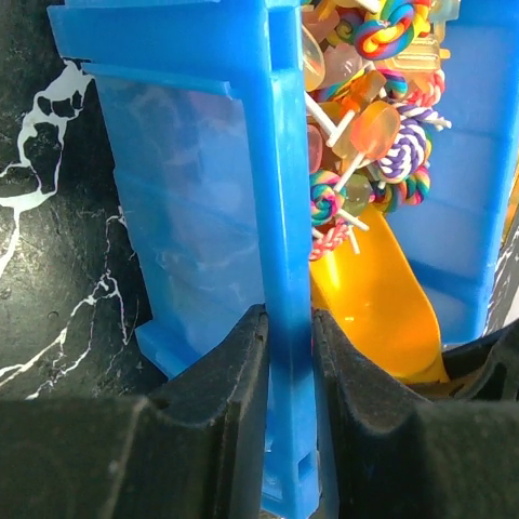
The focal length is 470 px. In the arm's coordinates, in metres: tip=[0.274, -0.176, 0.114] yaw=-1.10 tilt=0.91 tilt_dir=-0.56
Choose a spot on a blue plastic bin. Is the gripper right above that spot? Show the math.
Blue plastic bin: pixel (193, 60)
Going straight down, the gripper lands at: (209, 278)
Error right in the picture ≈ -0.017 m
Error up in the picture ≈ 0.076 m
Picture right, in the arm's axes = (cos(yaw), sin(yaw)) = (cos(-1.10), sin(-1.10)) = (0.454, -0.891)
Picture up, in the arm's axes = (-sin(yaw), cos(yaw)) = (0.891, 0.454)
Move = error right × picture right + error up × picture up = -0.017 × (0.454, -0.891) + 0.076 × (0.891, 0.454) = (0.060, 0.050) m
Goal = tip + move = (0.274, -0.176) + (0.060, 0.050) = (0.334, -0.126) m
Length of the move = √(0.060² + 0.050²) = 0.078 m
Lined up (within 0.02 m)? 0.078 ≥ 0.02, so no
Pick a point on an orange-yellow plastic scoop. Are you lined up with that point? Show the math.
Orange-yellow plastic scoop: pixel (371, 294)
Going straight down, the gripper lands at: (209, 278)
Error right in the picture ≈ 0.102 m
Error up in the picture ≈ -0.049 m
Picture right, in the arm's axes = (cos(yaw), sin(yaw)) = (cos(-1.10), sin(-1.10)) = (0.454, -0.891)
Picture up, in the arm's axes = (-sin(yaw), cos(yaw)) = (0.891, 0.454)
Move = error right × picture right + error up × picture up = 0.102 × (0.454, -0.891) + (-0.049) × (0.891, 0.454) = (0.003, -0.113) m
Goal = tip + move = (0.274, -0.176) + (0.003, -0.113) = (0.277, -0.289) m
Length of the move = √(0.003² + (-0.113)²) = 0.113 m
Lined up (within 0.02 m)? 0.113 ≥ 0.02, so no
